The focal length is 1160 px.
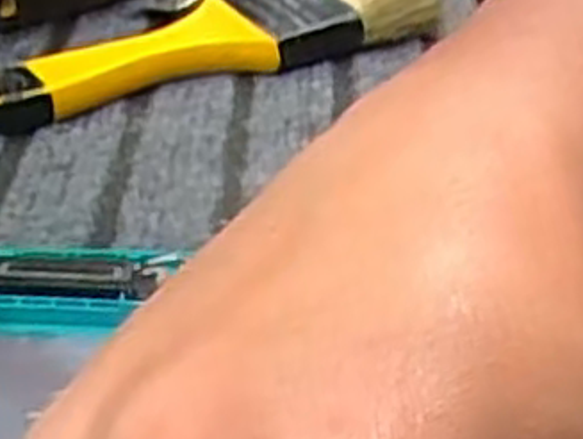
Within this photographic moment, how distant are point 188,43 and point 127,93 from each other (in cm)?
2.9

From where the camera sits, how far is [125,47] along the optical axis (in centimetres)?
40.4

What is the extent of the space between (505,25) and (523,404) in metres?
0.128

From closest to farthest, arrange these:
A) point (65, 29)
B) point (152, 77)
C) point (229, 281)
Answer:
point (229, 281) < point (152, 77) < point (65, 29)

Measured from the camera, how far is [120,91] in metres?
0.401

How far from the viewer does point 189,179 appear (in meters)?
0.366

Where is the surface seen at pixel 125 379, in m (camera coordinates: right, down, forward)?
(-0.024, 0.023, 0.164)

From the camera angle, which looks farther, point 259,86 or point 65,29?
point 65,29

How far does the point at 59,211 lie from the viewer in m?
0.350

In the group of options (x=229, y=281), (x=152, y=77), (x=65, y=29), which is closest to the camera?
(x=229, y=281)

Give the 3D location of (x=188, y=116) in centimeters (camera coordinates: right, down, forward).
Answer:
(-3.5, -3.4, 39.7)

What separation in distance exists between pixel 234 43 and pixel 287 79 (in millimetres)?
22

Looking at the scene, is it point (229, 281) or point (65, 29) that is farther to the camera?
point (65, 29)

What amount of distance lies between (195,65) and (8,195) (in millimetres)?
92

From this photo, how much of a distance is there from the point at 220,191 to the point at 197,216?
0.015 meters

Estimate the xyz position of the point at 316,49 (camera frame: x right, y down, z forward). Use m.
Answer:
(0.009, -0.062, 0.431)

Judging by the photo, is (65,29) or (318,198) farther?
(65,29)

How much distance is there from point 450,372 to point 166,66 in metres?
0.278

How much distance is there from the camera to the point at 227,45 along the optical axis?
41.7cm

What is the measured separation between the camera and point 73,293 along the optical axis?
299 millimetres

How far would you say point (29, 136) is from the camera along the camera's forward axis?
1.259 feet

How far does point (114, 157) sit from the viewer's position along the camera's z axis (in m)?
0.375

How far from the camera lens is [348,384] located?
146mm
